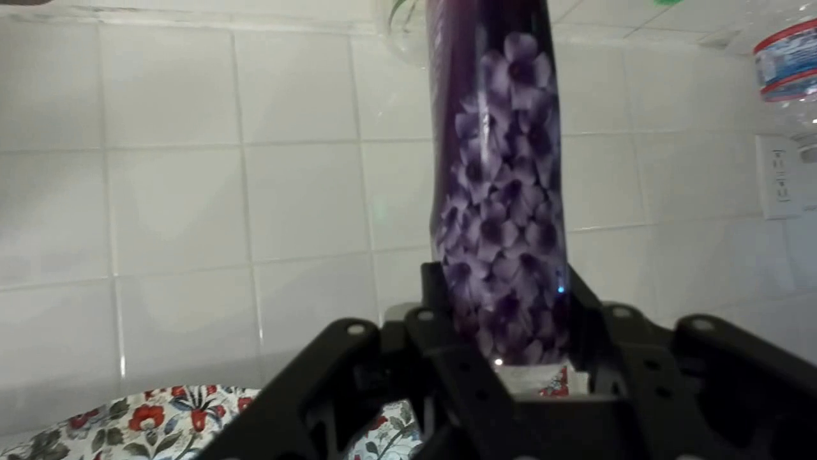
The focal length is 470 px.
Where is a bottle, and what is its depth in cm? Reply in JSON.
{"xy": [501, 159], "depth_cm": 13.5}
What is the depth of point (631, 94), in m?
0.561
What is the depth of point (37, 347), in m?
0.375
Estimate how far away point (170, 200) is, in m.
0.411
